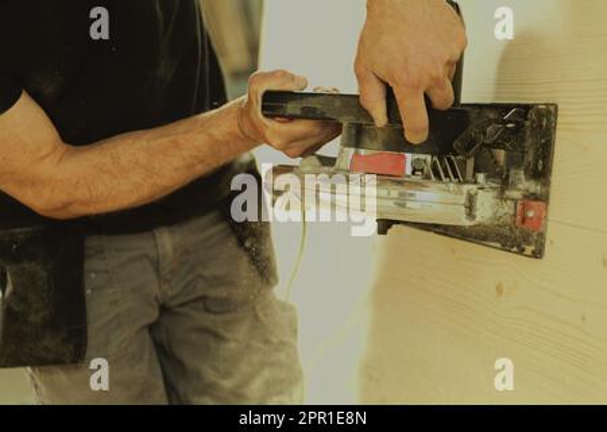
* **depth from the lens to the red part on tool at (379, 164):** 39.2 inches
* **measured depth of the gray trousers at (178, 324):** 49.7 inches
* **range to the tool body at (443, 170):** 39.0 inches
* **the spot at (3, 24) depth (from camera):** 41.0 inches
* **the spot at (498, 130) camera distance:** 37.2 inches
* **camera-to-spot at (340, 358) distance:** 53.8 inches
